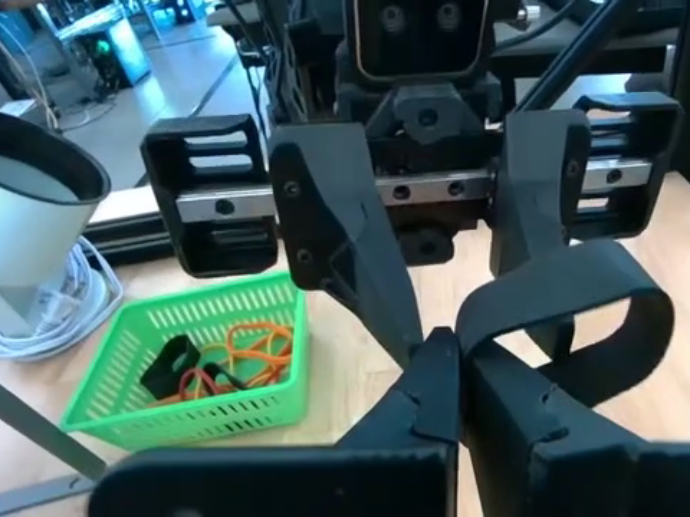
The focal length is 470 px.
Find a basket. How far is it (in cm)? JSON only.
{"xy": [186, 318], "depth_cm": 37.4}
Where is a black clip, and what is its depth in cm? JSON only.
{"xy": [178, 356], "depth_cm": 37.4}
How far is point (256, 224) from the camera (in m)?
0.17
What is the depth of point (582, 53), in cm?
39.6
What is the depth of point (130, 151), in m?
2.94
